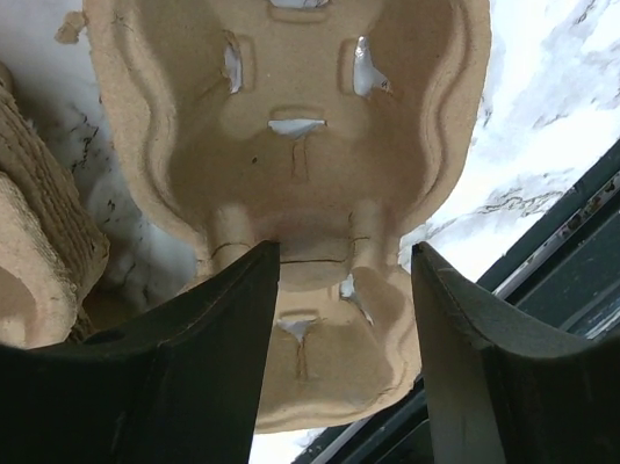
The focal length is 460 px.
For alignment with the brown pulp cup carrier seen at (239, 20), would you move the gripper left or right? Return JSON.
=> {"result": "left"}
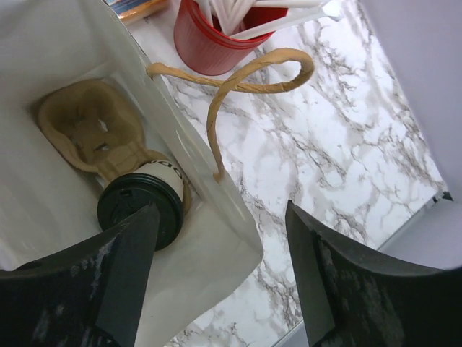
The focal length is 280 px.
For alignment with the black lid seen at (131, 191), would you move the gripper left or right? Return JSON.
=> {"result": "left"}
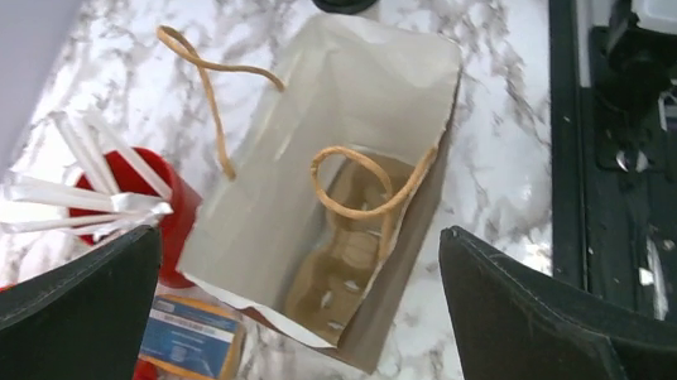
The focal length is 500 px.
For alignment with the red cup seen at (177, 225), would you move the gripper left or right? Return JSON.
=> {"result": "left"}
